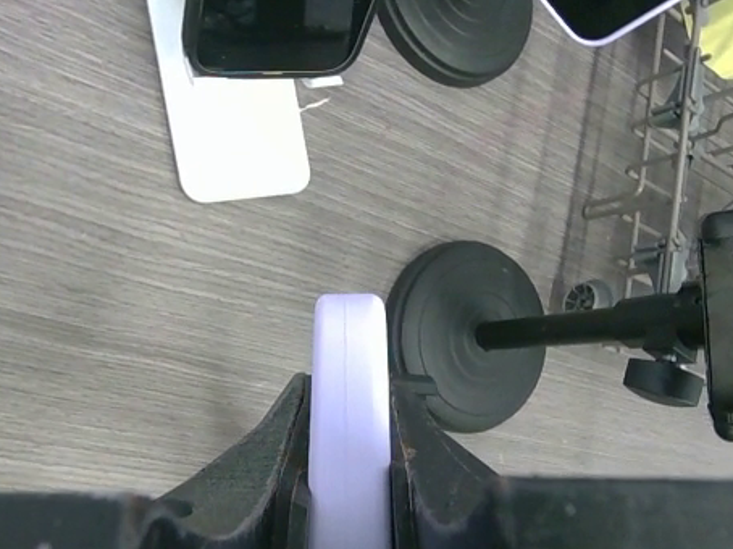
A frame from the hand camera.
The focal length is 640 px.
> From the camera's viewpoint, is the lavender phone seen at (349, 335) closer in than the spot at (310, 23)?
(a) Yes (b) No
(a)
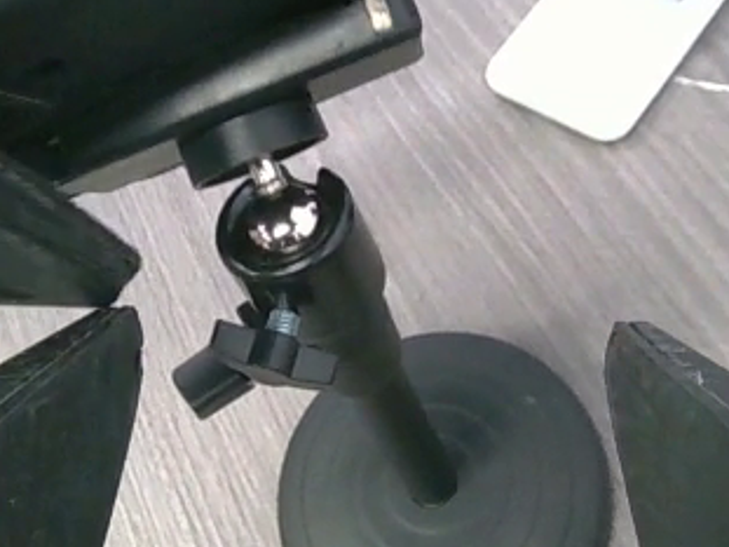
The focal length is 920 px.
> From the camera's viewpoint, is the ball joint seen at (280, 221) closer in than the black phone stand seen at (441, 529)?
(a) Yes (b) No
(a)
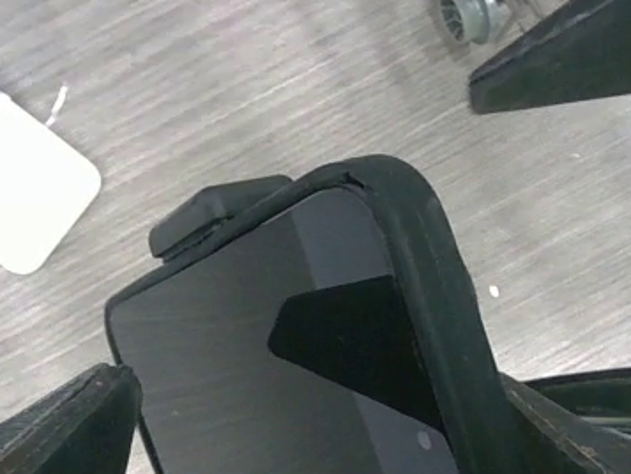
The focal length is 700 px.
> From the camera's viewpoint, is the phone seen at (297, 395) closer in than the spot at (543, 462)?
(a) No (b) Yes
(a)
